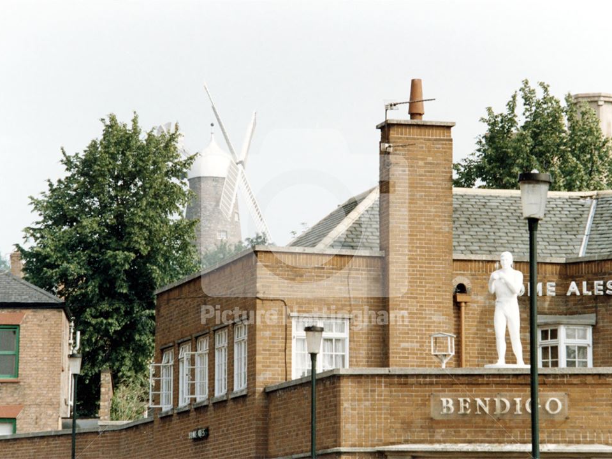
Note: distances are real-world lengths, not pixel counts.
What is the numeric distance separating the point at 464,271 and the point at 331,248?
134 inches

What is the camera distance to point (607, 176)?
57792 millimetres

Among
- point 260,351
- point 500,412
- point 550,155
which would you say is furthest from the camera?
point 550,155

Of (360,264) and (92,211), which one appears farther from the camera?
(92,211)

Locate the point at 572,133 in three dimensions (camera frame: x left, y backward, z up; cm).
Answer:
(-1069, -5782, 386)

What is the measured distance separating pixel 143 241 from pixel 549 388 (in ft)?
109

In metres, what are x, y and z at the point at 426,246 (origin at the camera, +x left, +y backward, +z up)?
(-2.88, -34.35, -0.40)

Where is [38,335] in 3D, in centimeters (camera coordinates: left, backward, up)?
(983, -5287, -390)

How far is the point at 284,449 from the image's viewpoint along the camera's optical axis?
3225 centimetres

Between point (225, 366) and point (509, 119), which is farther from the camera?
point (509, 119)

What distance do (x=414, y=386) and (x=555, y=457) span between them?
316 centimetres

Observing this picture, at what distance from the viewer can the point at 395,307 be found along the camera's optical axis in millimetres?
33939

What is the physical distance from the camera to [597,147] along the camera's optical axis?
58010mm

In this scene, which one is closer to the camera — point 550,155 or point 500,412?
point 500,412

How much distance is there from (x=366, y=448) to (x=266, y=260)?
6419mm

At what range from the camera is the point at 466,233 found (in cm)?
3716

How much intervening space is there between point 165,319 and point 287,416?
983 centimetres

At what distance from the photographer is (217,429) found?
3615 centimetres

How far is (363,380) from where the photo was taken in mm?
29360

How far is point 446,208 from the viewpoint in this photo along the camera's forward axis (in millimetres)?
34597

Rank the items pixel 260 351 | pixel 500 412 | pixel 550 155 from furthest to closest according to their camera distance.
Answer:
1. pixel 550 155
2. pixel 260 351
3. pixel 500 412

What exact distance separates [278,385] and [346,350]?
7.15 ft

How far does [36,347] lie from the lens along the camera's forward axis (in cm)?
5277
